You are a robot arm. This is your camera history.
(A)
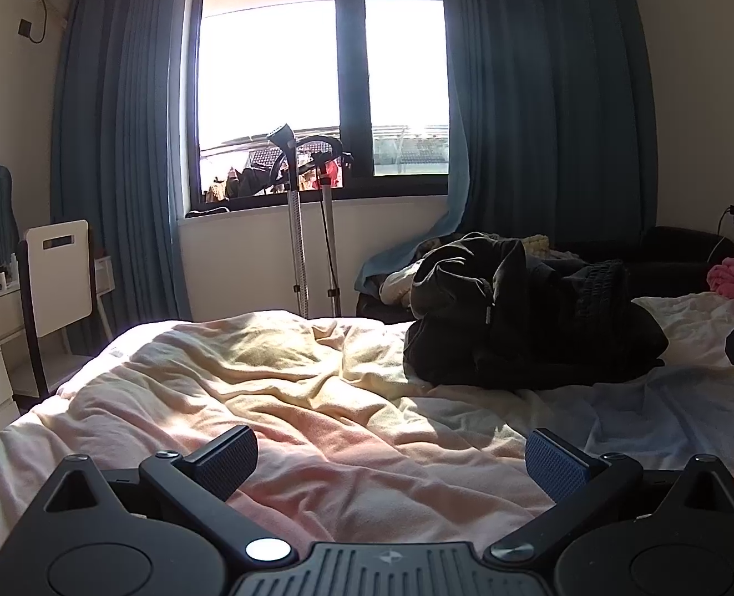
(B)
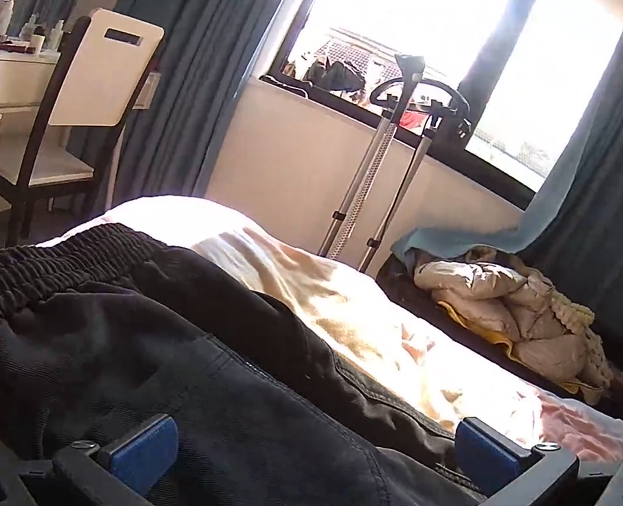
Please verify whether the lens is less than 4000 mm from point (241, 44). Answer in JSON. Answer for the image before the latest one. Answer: {"answer": true}
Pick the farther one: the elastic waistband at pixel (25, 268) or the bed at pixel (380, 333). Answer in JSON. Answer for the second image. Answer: {"answer": "bed"}
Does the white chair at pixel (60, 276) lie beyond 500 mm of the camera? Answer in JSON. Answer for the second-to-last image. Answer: {"answer": true}
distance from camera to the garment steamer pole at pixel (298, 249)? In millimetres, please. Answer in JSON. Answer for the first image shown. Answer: {"answer_mm": 1562}
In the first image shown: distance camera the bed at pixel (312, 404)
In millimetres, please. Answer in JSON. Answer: {"answer_mm": 438}
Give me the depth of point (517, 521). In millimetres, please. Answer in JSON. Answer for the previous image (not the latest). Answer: {"answer_mm": 248}
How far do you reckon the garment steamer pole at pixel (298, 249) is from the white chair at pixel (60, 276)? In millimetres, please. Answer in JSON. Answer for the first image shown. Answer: {"answer_mm": 889}
